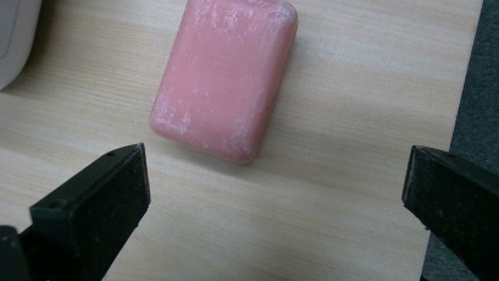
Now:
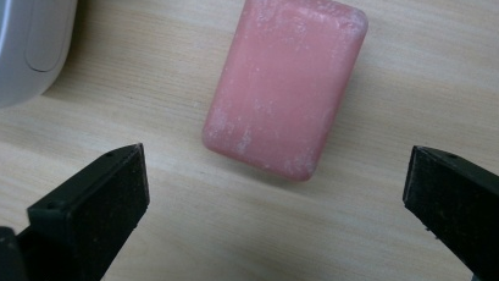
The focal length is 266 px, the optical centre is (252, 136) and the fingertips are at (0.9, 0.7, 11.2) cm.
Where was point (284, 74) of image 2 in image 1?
[219, 60]
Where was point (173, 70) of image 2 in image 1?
[135, 69]
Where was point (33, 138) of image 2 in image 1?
[6, 136]
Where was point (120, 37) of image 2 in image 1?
[88, 41]
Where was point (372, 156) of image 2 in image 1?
[318, 142]
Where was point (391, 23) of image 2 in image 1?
[328, 19]
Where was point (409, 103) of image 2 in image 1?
[350, 90]
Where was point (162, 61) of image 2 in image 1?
[126, 62]
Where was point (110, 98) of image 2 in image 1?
[77, 96]
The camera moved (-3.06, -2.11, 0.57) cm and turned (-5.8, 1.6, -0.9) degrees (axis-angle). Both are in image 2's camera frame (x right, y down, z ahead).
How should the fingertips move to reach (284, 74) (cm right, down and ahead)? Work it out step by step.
Match in image 1: (219, 60)
Lens distortion: small
Corrected for the turn = (219, 60) rotated by (5.8, -1.6, 0.9) degrees = (212, 29)
Shift in x = 212 − 284 = -72 px
Pixels from centre = 212 − 252 = -40 px
Depth = (focal length × move right − pixels from centre × move ahead) / shift = (266 × (-3.06) − (-40) × 0.57) / (-72) = (-813.96 − (-22.8)) / (-72) = -791.16 / (-72) = 11.0 cm
Right of the camera = (x − centre x) × depth / focal length = (284 − 252) × 11.0 / 266 = 1.3 cm
Down from the camera = (y − centre y) × depth / focal length = (74 − 136) × 11.0 / 266 = -2.6 cm
Offset = (right, down, depth) − fingertips = (1.3, -2.6, 11.0) − (0.9, 0.7, 11.2) = (0.4, -3.3, -0.2) cm
Is that point where the fingertips would close? no
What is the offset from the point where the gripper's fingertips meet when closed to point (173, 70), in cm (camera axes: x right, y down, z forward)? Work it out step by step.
Match in image 1: (135, 69)
Lens distortion: small
Corrected for the turn = (135, 69) rotated by (5.8, -1.6, 0.9) degrees = (123, 36)
Shift in x = 123 − 173 = -50 px
Pixels from centre = 123 − 252 = -129 px
Depth = (focal length × move right − pixels from centre × move ahead) / shift = (266 × (-3.06) − (-129) × 0.57) / (-50) = (-813.96 − (-73.53)) / (-50) = -740.43 / (-50) = 14.8 cm
Right of the camera = (x − centre x) × depth / focal length = (173 − 252) × 14.8 / 266 = -4.4 cm
Down from the camera = (y − centre y) × depth / focal length = (70 − 136) × 14.8 / 266 = -3.7 cm
Offset = (right, down, depth) − fingertips = (-4.4, -3.7, 14.8) − (0.9, 0.7, 11.2) = (-5.3, -4.4, 3.6) cm
Is that point where the fingertips would close? no
